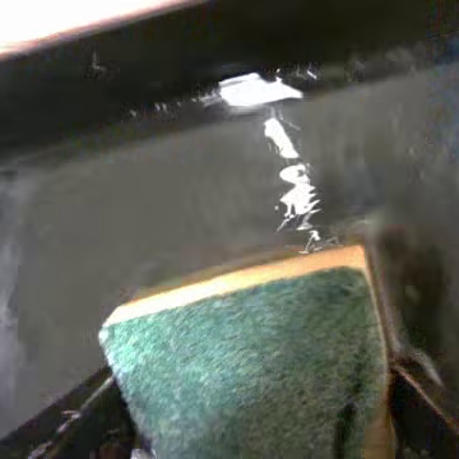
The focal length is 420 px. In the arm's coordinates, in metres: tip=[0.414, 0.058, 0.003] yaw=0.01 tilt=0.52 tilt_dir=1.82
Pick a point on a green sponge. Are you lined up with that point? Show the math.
Green sponge: pixel (251, 344)
Going straight down, the gripper lands at: (258, 379)
Gap right in the image ≈ 0.001 m
Gap up in the image ≈ 0.012 m
Image right, in the arm's axes = (cos(yaw), sin(yaw)) = (cos(0.01), sin(0.01)) = (1.000, 0.010)
Image up, in the arm's axes = (-sin(yaw), cos(yaw)) = (-0.010, 1.000)
Move = gap right × image right + gap up × image up = 0.001 × (1.000, 0.010) + 0.012 × (-0.010, 1.000) = (0.001, 0.012) m
New position = tip + move = (0.414, 0.058) + (0.001, 0.012) = (0.415, 0.070) m
Length of the move = √(0.001² + 0.012²) = 0.012 m
Lined up (within 0.02 m)? 0.012 < 0.02, so yes
